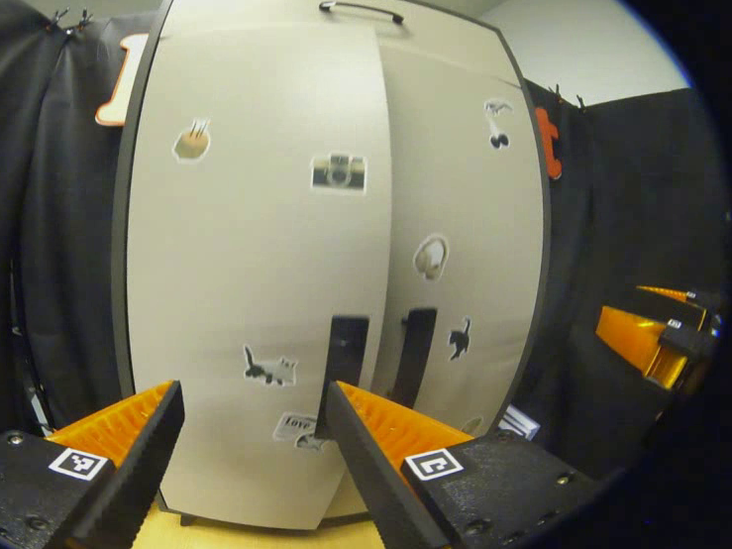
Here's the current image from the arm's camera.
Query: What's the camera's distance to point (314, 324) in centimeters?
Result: around 23.3 centimetres
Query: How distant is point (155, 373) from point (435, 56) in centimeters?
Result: around 53.9 centimetres
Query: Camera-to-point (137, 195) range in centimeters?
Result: around 19.0 centimetres
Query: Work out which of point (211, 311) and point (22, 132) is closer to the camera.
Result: point (211, 311)
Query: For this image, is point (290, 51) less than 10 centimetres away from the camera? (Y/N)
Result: N
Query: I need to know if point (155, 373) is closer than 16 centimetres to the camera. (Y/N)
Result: N
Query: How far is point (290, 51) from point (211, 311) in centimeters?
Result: around 26.0 centimetres
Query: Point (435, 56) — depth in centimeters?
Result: around 34.2 centimetres
